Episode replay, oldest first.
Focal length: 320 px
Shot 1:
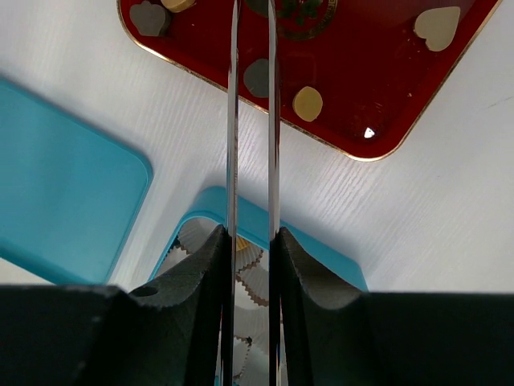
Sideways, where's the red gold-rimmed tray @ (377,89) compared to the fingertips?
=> 0.097 m to the right
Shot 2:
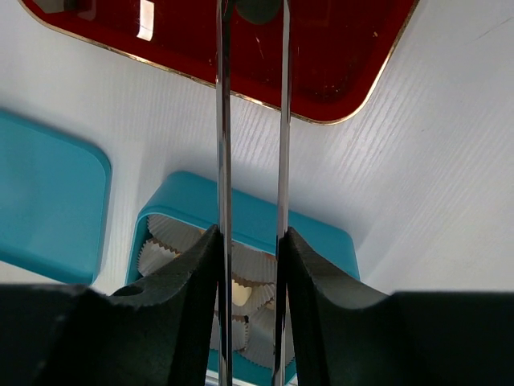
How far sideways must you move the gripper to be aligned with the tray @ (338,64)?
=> 0.056 m to the right
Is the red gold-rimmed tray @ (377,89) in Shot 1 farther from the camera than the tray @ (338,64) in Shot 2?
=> yep
